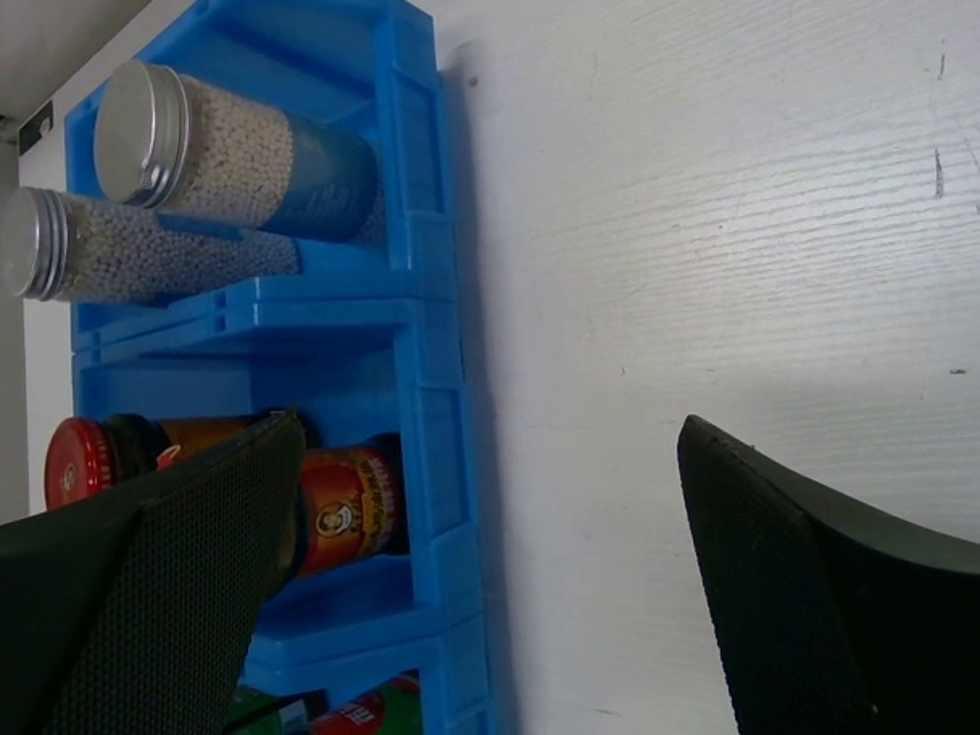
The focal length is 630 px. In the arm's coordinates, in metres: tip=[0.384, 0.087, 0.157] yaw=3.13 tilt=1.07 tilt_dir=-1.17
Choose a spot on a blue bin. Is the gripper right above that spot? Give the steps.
Blue bin: pixel (328, 45)
Spot straight below the gripper: (707, 411)
Offset right in the picture ≈ -0.175 m
Offset up in the picture ≈ 0.186 m
Picture right, in the arm's axes = (cos(yaw), sin(yaw)) = (cos(3.13), sin(3.13)) = (-1.000, 0.012)
Picture up, in the arm's axes = (-sin(yaw), cos(yaw)) = (-0.012, -1.000)
Move = offset right × picture right + offset up × picture up = -0.175 × (-1.000, 0.012) + 0.186 × (-0.012, -1.000) = (0.173, -0.188) m
Goal = tip + move = (0.384, 0.087) + (0.173, -0.188) = (0.557, -0.101) m
Distance to move = √(0.173² + (-0.188)²) = 0.255 m
Lined up (within 0.02 m)? 0.255 ≥ 0.02, so no
